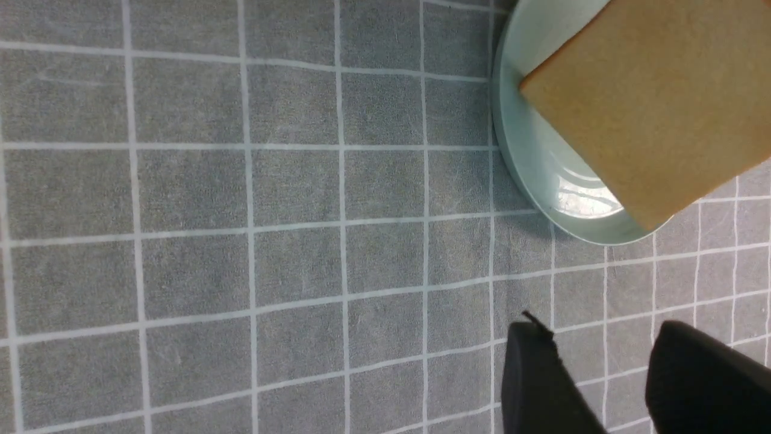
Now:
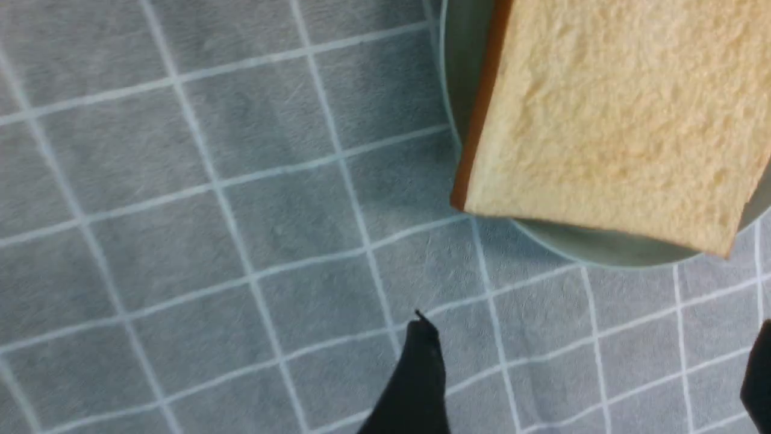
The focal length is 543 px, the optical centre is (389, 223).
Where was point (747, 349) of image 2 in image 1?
[633, 331]
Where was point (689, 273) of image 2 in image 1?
[603, 258]
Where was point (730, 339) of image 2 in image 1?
[623, 318]
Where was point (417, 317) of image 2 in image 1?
on the gripper
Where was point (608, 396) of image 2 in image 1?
hidden
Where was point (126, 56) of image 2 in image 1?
out of view
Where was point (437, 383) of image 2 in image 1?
on the gripper
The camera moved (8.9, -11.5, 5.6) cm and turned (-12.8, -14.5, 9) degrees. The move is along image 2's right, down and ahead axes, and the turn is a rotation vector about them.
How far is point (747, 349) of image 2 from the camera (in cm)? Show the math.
Match in image 1: (633, 331)
Lens distortion: small
Without the rotation = (633, 331) rotated by (12.8, 14.5, -9) degrees = (826, 158)
Disparity in y = 158 - 349 = -191 px
Pixels from centre = 158 - 223 = -65 px
Depth = (focal length * move down - pixels from centre * move ahead) / disparity = (543 * (-11.5) - (-65) * 5.6) / (-191) = (-6244.5 - (-364)) / (-191) = -5880.5 / (-191) = 30.8 cm
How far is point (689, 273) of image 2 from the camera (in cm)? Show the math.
Match in image 1: (603, 258)
Lens distortion: small
Without the rotation = (603, 258) rotated by (12.8, 14.5, -9) degrees = (783, 79)
Disparity in y = 79 - 273 = -194 px
Pixels from centre = 79 - 223 = -144 px
Depth = (focal length * move down - pixels from centre * move ahead) / disparity = (543 * (-11.5) - (-144) * 5.6) / (-194) = (-6244.5 - (-806.4)) / (-194) = -5438.1 / (-194) = 28.0 cm
